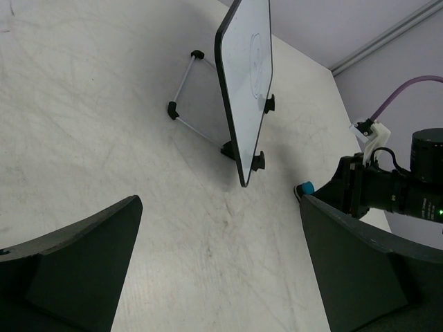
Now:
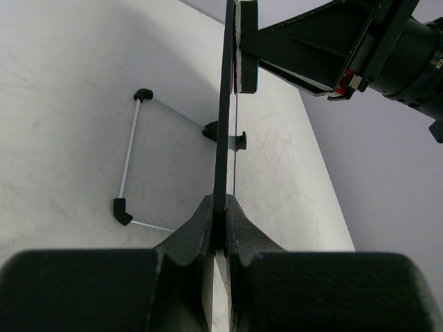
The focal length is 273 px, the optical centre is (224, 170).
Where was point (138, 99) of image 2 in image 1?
[193, 56]
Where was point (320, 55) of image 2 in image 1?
moved
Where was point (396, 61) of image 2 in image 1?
moved
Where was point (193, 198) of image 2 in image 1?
[226, 127]
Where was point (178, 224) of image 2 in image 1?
[211, 137]
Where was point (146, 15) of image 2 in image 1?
[207, 13]
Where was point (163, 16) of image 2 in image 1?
[219, 16]
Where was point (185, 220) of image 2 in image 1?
[217, 138]
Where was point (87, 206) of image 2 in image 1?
[152, 99]
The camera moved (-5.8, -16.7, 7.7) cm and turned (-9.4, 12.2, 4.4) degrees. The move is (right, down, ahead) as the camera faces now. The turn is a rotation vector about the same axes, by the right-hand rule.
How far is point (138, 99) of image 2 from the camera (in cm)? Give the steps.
Same point in image 1: (193, 56)
Lens distortion: small
Corrected for the turn = (193, 56) rotated by (9.4, -12.2, -4.4) degrees = (114, -4)
Shift in y = -4 - 99 = -103 px
Pixels from centre = -4 - 170 = -174 px
Depth = (focal length * move down - pixels from centre * move ahead) / shift = (273 * (-16.7) - (-174) * 7.7) / (-103) = (-4559.1 - (-1339.8)) / (-103) = -3219.3 / (-103) = 31.3 cm
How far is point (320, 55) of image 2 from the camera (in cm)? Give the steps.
Same point in image 1: it moved, so can't triangulate
Estimated depth ≈ 20.6 cm
